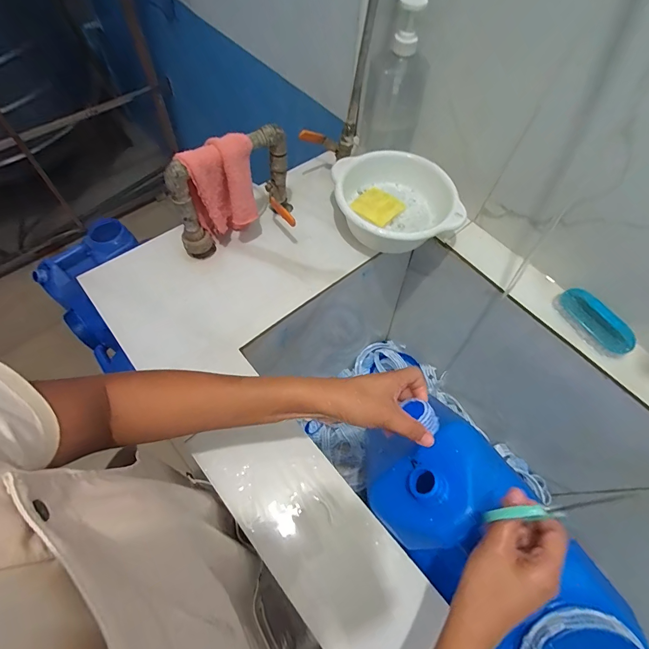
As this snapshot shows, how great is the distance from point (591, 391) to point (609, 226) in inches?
13.34

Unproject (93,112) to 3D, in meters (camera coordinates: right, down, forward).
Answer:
(-0.814, -0.748, 1.264)

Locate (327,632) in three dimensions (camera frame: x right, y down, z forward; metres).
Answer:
(0.004, 0.334, 0.389)

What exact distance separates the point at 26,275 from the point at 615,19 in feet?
6.28

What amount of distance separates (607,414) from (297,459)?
592 millimetres

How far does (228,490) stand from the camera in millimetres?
444

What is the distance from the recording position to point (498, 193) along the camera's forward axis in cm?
60.9

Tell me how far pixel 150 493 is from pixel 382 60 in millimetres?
640

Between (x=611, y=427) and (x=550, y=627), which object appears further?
(x=611, y=427)

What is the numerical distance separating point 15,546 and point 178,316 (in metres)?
0.40

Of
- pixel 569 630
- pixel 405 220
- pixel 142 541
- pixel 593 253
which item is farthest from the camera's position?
pixel 405 220

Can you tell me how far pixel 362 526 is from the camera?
0.44m

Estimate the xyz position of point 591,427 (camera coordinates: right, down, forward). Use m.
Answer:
(0.511, 0.197, 0.687)

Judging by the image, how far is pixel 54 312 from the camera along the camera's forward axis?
5.216ft

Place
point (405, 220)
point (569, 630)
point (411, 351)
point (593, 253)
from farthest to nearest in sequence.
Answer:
point (411, 351)
point (405, 220)
point (593, 253)
point (569, 630)

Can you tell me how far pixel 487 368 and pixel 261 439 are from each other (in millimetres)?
596

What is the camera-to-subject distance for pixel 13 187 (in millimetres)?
1276

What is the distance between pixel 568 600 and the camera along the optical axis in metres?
0.38

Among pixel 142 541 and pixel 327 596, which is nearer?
pixel 142 541

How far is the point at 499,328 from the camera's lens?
2.621 ft

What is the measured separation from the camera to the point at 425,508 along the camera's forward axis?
15.04 inches

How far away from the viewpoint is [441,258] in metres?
0.68

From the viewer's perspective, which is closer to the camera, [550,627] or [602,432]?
[550,627]
